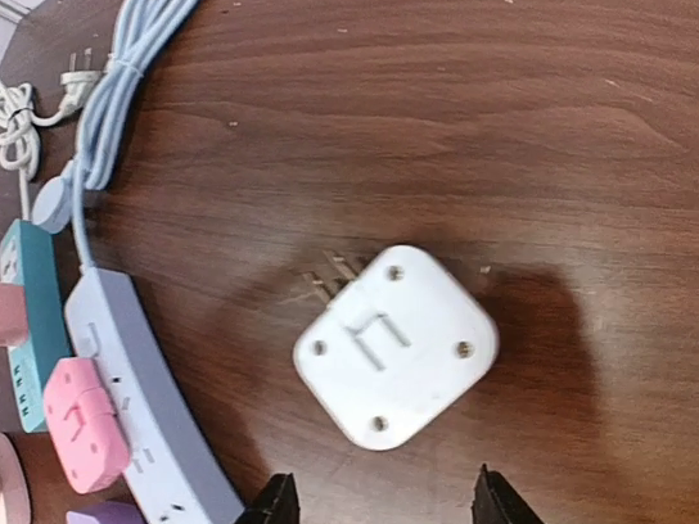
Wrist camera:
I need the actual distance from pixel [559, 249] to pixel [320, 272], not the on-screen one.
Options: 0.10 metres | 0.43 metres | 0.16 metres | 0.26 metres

0.10 metres

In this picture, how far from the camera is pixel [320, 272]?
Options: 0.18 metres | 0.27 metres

0.18 metres

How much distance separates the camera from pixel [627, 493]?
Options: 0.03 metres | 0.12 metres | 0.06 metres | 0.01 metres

0.12 metres

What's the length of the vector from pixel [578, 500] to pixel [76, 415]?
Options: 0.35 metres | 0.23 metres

0.23 metres

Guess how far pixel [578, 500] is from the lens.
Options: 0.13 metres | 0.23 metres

0.13 metres

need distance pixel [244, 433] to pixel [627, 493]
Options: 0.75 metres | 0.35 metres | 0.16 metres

0.16 metres

